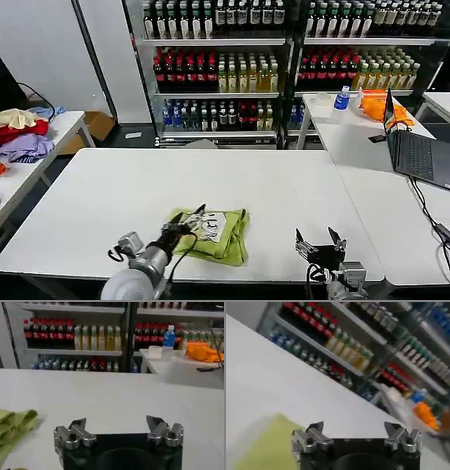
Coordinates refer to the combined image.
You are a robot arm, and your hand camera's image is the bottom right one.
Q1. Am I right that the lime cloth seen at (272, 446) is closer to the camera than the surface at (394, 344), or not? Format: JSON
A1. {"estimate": true}

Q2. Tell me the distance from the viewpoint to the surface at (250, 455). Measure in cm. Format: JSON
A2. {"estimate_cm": 23.0}

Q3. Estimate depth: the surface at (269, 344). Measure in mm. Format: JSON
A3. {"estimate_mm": 566}

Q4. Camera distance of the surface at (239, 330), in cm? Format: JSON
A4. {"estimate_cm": 50.9}

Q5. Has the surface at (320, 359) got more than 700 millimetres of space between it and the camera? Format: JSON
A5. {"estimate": true}

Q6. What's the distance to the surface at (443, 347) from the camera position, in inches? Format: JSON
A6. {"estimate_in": 57.5}

